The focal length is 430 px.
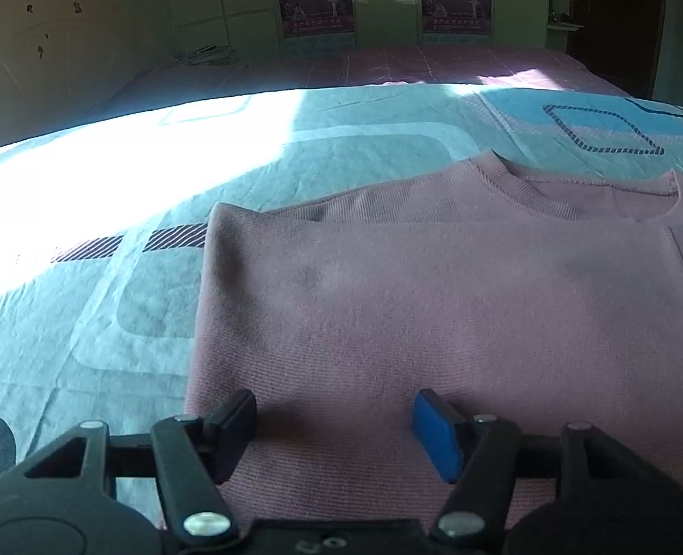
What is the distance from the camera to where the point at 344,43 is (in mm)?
2164

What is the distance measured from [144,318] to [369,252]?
0.13 meters

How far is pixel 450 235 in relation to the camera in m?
0.24

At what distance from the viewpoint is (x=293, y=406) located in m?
0.16

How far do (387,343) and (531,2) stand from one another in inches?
103.28

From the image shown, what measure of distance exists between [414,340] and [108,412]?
0.14 m

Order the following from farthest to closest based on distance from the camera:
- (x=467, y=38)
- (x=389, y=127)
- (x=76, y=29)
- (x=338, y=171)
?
1. (x=467, y=38)
2. (x=76, y=29)
3. (x=389, y=127)
4. (x=338, y=171)

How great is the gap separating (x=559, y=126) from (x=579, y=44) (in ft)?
9.58

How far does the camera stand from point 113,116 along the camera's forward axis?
1.29m

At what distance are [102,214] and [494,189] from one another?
29.3 cm

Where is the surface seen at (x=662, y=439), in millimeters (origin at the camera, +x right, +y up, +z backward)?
(124, -60, -123)

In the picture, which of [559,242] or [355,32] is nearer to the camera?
[559,242]

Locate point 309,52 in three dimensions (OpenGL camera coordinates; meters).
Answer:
(-0.178, 1.271, -2.202)

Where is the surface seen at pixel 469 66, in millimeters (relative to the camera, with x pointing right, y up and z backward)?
(455, 756, -1369)

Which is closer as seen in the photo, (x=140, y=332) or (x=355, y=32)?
(x=140, y=332)

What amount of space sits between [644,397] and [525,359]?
0.184 ft

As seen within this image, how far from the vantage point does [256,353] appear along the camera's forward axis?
0.602 feet

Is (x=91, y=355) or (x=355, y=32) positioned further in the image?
(x=355, y=32)

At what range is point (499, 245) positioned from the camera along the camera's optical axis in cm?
22.5

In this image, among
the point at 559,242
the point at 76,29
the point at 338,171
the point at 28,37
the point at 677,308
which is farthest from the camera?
the point at 76,29

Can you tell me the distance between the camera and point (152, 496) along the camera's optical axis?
136mm

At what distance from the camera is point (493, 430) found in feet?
0.32

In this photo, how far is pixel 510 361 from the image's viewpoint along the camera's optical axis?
0.17 m
